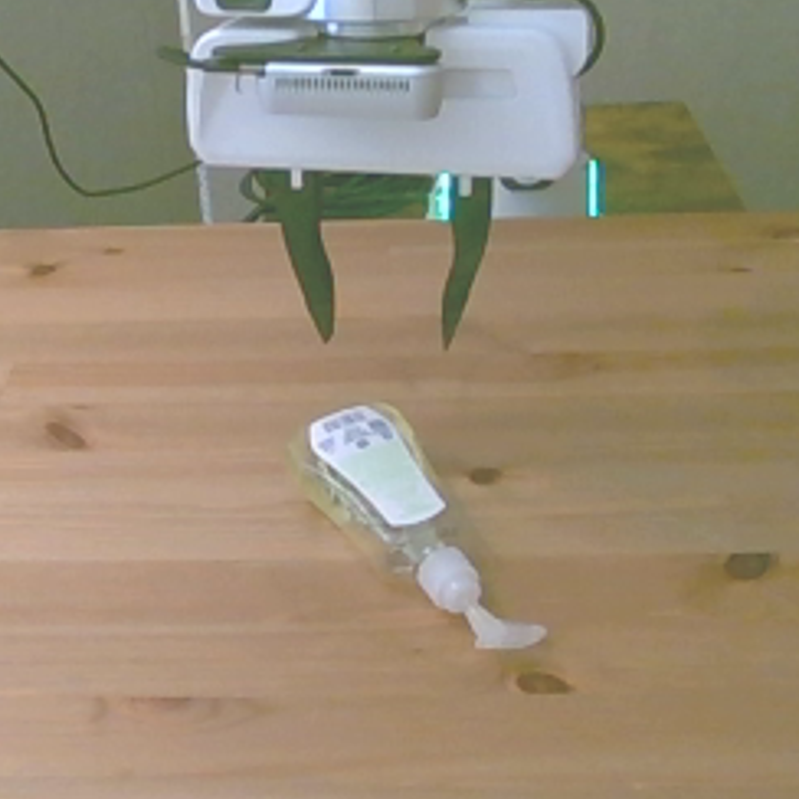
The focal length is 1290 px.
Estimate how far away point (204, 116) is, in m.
0.665
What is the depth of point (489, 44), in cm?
61.1
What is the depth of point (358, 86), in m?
0.638
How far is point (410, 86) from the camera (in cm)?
63.0
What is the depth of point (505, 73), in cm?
61.7
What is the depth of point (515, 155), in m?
0.629
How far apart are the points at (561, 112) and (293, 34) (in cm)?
13.5
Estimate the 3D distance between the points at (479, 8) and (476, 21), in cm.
1.4
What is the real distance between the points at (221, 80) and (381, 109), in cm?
8.4
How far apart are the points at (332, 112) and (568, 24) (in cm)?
12.2
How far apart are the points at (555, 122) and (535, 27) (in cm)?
4.6
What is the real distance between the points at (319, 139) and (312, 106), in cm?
1.7
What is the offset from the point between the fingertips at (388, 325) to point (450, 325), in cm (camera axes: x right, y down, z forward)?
3.2, 0.0, -2.3
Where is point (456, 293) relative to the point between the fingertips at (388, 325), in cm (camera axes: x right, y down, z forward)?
3.4, -1.7, -3.1
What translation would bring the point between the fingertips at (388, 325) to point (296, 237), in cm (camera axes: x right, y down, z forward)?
-5.0, -4.7, -1.8
